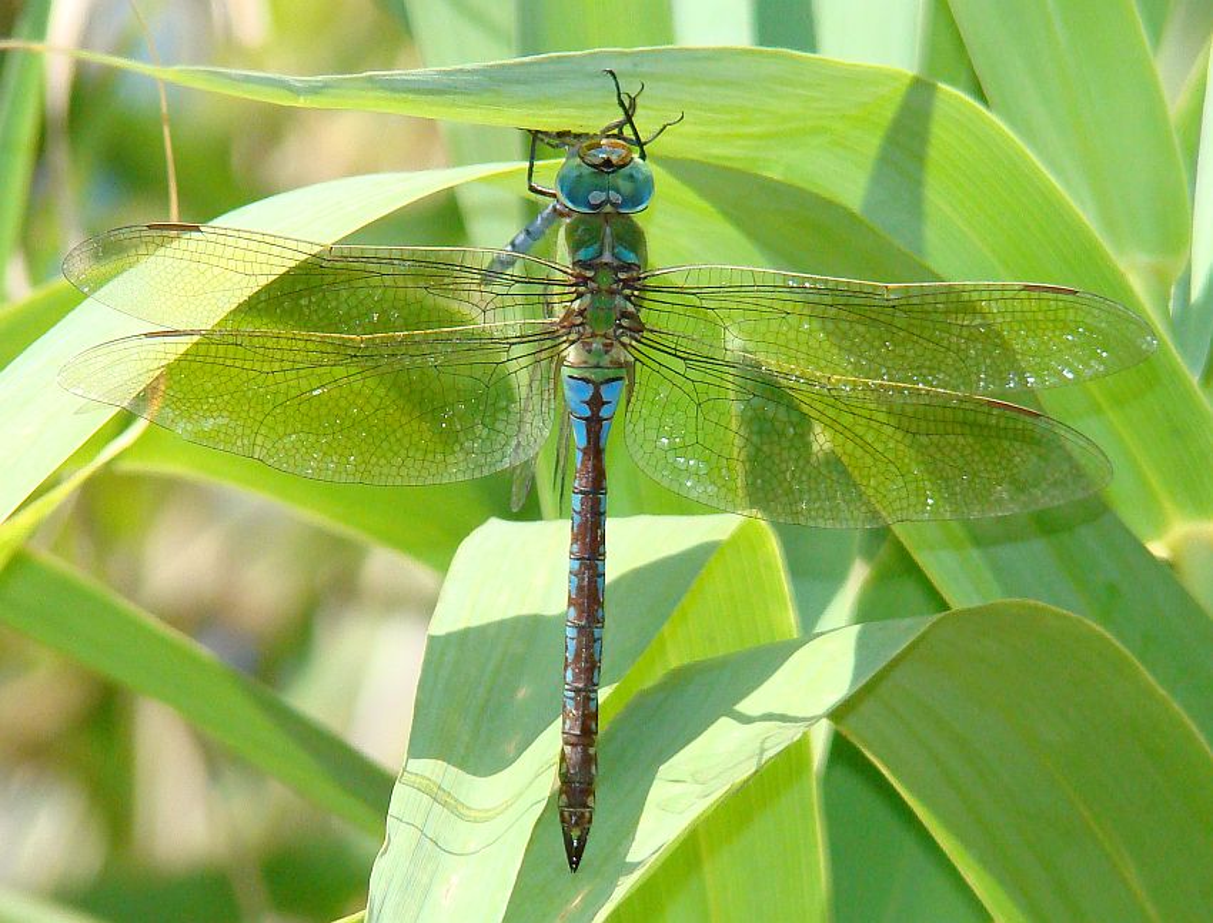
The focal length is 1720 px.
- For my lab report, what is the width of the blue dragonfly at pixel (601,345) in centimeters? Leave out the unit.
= 10.3
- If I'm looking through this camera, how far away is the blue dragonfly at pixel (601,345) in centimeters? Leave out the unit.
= 17.8
